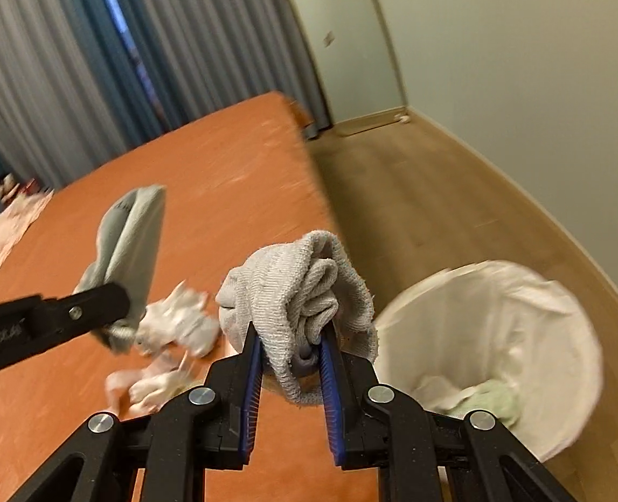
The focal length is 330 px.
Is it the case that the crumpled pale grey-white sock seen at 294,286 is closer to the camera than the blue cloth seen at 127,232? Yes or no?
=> yes
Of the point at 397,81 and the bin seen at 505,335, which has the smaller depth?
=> bin seen at 505,335
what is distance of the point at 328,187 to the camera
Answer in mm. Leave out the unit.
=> 1603
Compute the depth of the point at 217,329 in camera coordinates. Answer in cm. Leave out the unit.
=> 45.4
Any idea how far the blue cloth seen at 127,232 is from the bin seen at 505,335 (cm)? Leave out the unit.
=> 45.2
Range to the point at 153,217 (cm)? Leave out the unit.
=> 16.2
